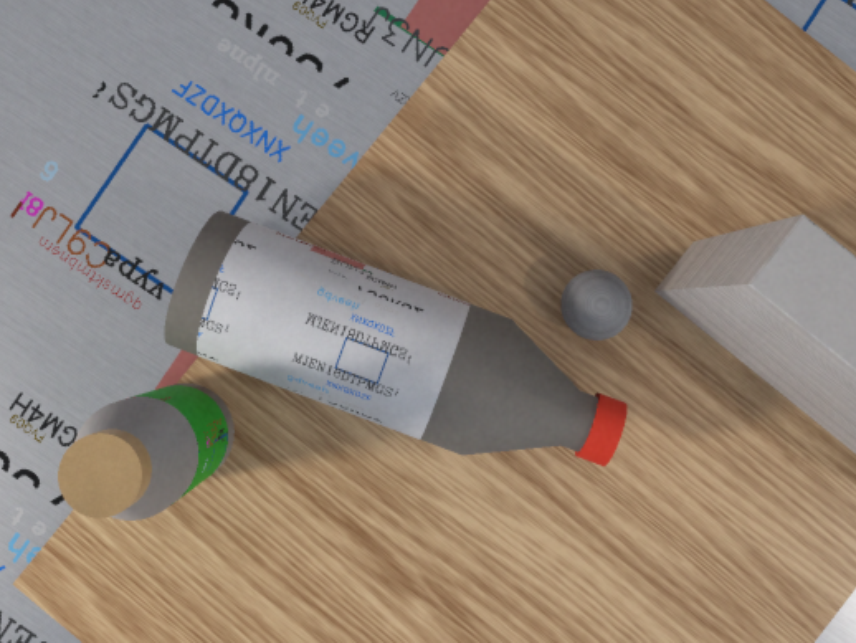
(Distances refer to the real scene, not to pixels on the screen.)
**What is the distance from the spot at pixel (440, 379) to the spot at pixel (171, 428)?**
Around 11.0 centimetres.

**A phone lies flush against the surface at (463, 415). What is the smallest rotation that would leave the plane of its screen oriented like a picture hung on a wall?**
Around 65 deg.

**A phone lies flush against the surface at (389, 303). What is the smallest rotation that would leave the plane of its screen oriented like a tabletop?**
Around 39 deg.

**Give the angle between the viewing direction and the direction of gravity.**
Around 1 deg.

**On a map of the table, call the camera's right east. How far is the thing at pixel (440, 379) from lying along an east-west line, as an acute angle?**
Around 20 deg.

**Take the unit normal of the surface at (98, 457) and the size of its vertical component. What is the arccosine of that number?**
Around 0 deg.

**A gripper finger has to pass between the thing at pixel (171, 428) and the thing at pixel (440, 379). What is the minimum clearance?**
Around 1.7 centimetres.

